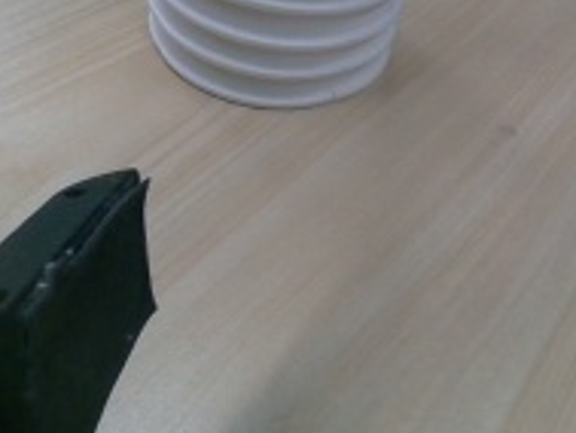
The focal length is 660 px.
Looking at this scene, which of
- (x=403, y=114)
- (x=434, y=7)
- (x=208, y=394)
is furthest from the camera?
(x=434, y=7)

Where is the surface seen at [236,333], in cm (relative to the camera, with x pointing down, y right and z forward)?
(2.7, -1.2, 16.0)

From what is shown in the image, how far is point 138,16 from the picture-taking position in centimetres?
23.5

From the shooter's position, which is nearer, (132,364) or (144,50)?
(132,364)

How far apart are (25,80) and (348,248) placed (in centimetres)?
11.3

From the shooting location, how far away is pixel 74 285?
75mm

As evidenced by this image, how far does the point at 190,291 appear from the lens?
16.6 centimetres

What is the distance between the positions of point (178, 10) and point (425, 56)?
95mm

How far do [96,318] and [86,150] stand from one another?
0.392ft

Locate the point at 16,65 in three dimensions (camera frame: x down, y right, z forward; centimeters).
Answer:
(-4.8, -8.5, 21.0)

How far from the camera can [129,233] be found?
0.090 meters

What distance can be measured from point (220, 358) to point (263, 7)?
0.095 metres

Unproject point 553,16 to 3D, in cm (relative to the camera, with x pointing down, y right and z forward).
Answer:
(-8.6, 11.4, 27.3)

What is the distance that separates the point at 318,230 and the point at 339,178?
21 millimetres

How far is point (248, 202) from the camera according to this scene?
0.609 feet

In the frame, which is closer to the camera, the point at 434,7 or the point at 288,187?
the point at 288,187

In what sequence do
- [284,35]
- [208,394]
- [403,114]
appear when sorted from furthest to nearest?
[403,114], [284,35], [208,394]

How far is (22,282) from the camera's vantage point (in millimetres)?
69

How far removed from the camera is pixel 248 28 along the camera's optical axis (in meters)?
0.189

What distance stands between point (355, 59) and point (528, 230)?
0.246 ft

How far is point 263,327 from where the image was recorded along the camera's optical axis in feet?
0.530

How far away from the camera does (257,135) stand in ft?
0.667

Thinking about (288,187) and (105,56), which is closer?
(288,187)
